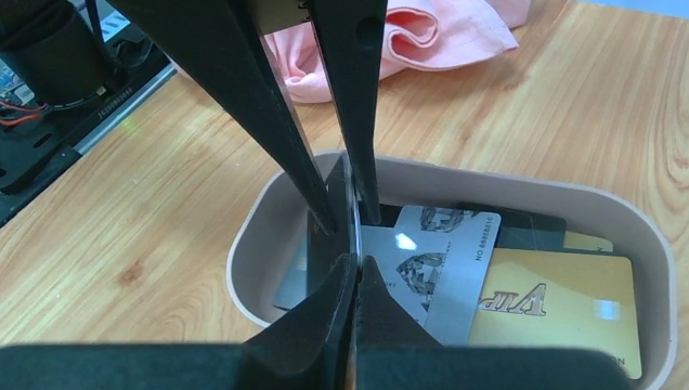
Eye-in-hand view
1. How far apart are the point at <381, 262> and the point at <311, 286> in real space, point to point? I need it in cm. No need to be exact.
~4 cm
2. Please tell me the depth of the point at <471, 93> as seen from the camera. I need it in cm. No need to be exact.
~32 cm
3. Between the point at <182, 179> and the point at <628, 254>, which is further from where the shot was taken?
The point at <182, 179>
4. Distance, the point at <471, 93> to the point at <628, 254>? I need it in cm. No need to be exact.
~16 cm
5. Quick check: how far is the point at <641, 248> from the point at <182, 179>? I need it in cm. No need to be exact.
~27 cm
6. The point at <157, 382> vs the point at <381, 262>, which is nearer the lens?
The point at <157, 382>
